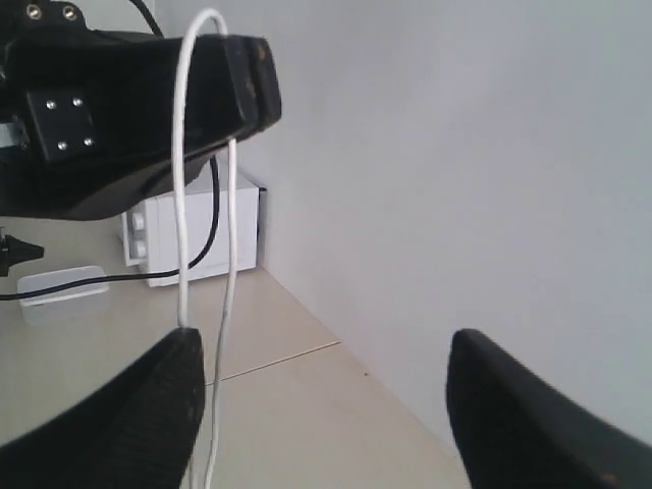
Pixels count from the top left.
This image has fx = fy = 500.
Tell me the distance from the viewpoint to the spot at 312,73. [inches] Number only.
42.3

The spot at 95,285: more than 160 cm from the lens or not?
No.

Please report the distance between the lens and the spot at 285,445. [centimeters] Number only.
87.2

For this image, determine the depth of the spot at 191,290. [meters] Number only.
1.304

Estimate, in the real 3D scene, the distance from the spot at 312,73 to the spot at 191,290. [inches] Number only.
24.9

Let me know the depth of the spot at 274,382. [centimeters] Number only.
101.3

